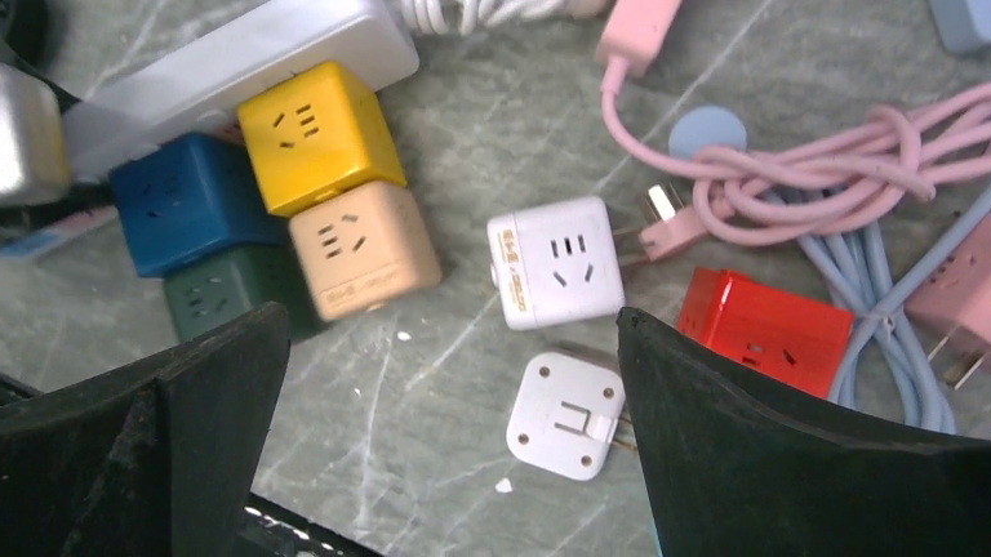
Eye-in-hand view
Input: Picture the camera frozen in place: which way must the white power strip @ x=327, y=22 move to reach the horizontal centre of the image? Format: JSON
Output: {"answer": "right"}
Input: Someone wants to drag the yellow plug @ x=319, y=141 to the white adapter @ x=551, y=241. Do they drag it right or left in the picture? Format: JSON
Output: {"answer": "right"}
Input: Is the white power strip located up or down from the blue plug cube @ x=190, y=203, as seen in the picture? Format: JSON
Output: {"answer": "up"}
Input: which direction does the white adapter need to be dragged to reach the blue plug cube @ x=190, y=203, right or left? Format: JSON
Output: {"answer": "left"}
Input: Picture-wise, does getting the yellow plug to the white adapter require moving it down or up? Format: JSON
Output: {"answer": "down"}
